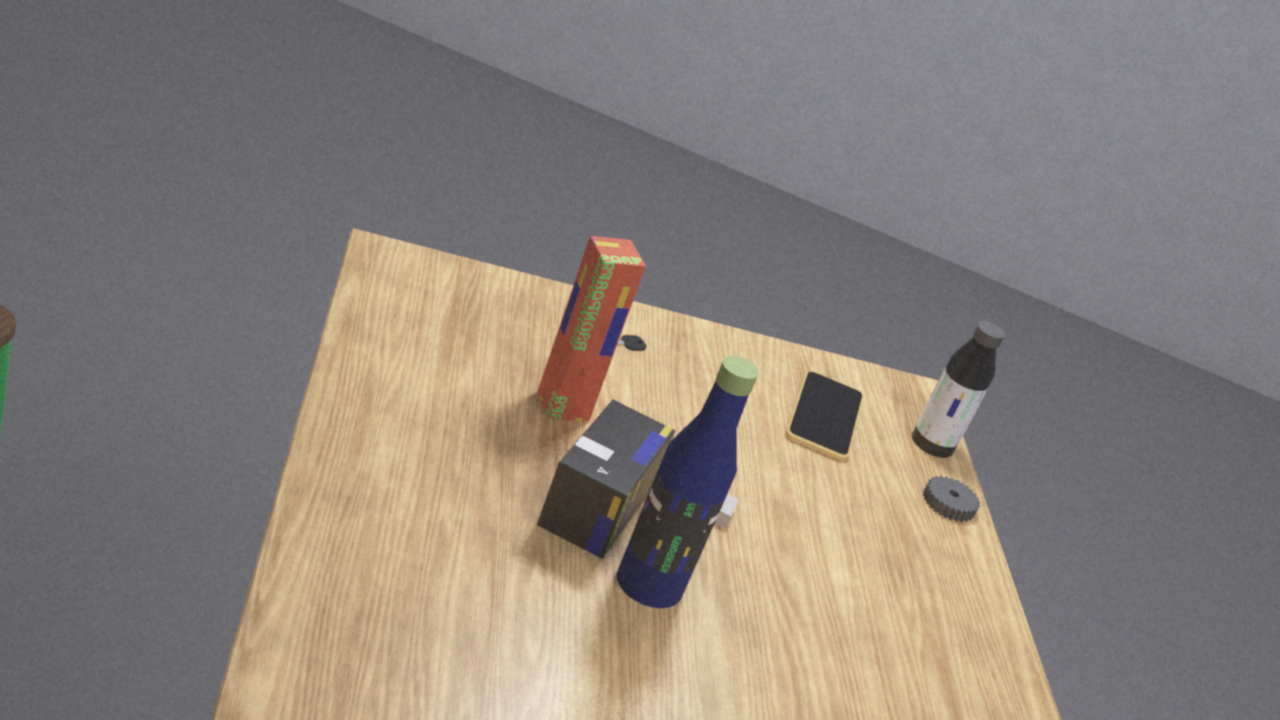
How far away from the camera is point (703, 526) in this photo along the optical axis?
4.028 ft

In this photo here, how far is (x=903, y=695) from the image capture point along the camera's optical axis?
50.24 inches

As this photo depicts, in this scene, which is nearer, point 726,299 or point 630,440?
point 630,440

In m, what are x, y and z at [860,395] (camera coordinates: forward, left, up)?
(1.651, -0.240, -0.039)

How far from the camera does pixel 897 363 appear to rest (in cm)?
360.1

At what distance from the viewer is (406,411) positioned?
138.7cm

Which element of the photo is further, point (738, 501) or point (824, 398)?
point (824, 398)

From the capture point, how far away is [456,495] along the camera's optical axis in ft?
4.30

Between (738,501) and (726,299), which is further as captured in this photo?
(726,299)

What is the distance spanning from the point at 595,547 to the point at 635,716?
0.595 feet

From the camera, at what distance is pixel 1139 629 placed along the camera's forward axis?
3.00 meters

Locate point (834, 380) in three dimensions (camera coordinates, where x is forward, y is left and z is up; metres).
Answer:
(1.661, -0.213, -0.022)

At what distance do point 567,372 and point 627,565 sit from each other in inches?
8.94

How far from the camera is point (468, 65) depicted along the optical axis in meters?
4.26

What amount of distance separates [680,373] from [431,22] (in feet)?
9.68

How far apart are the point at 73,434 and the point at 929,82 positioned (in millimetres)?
2401

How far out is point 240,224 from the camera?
3.20m
